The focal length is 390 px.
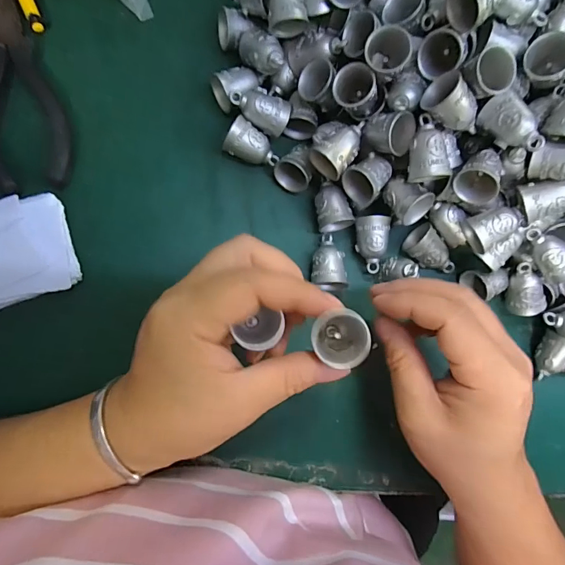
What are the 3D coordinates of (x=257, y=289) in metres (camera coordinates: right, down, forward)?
(-0.010, 0.003, 0.166)

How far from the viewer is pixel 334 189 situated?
26.2 centimetres

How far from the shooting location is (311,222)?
0.896ft

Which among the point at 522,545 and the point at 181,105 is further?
the point at 181,105

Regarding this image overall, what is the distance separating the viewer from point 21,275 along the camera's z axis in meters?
0.238

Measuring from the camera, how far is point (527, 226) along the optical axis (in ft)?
0.846

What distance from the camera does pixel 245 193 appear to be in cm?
26.7

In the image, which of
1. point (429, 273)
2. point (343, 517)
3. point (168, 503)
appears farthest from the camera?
point (429, 273)

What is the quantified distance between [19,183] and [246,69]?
16.0 cm

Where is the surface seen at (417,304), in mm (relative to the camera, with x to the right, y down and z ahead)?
(69, 11, 201)

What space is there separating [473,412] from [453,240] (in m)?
0.124

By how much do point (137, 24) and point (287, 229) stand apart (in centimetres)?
17.2

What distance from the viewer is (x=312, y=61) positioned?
0.814 feet

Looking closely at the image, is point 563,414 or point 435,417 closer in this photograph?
point 435,417

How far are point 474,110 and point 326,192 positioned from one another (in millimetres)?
96

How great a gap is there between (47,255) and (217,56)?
177mm

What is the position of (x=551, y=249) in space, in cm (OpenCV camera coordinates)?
(17.1, -2.1, 25.2)

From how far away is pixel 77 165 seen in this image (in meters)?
0.251

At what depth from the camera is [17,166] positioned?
243 mm

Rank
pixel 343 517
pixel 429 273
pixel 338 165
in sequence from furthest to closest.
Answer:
pixel 429 273 > pixel 343 517 > pixel 338 165

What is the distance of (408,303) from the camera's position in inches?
8.05

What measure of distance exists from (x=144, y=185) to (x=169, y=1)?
0.131 meters

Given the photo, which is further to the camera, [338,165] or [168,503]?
[338,165]
